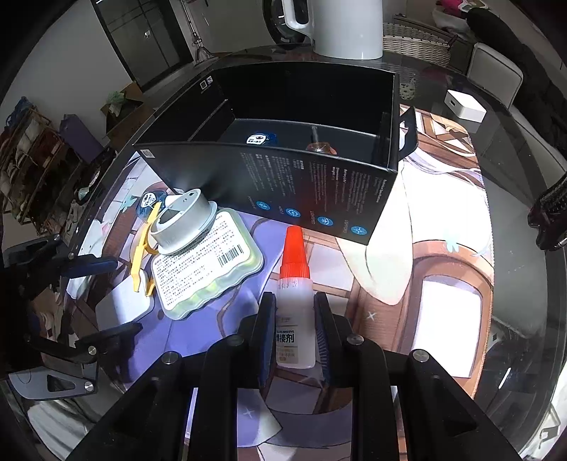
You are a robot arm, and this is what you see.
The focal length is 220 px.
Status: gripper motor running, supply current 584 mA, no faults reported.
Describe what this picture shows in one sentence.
A gripper is positioned around a small white bottle with an orange tip, next to an open black box and other small items on an illustrated mat on a dark, glossy table.

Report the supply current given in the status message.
584 mA

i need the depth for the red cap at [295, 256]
about 127 mm

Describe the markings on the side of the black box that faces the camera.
It has blocks of small pale printed text and a row of round blue marks.

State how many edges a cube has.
Twelve edges

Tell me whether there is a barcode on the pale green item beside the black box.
Yes, there is a barcode on its white label.

